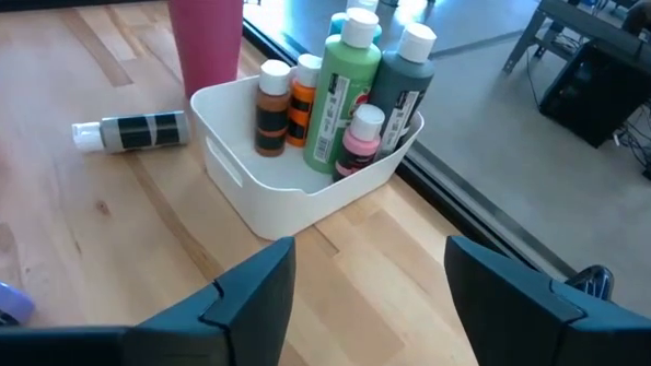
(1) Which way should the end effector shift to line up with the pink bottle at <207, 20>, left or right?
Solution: Left
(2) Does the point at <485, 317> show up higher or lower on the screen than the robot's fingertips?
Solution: Lower
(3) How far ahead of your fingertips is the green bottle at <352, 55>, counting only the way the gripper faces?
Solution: About 21.7 cm
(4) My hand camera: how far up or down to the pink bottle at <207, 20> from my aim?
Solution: 9.3 cm up
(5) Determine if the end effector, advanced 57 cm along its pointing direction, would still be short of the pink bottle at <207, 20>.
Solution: No
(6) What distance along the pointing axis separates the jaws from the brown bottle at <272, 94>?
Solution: About 24.8 cm
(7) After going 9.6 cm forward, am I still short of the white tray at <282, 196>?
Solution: Yes
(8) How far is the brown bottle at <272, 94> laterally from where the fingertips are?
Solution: 7.8 cm to the left
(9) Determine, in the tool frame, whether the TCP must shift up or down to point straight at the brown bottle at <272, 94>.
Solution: Up
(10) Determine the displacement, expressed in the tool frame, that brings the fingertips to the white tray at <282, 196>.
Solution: 5.6 cm to the left; 3.8 cm down; 14.8 cm forward
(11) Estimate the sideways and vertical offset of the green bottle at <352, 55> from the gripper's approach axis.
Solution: 0.4 cm to the left; 5.9 cm up
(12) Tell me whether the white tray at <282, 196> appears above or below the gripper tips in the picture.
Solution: Above
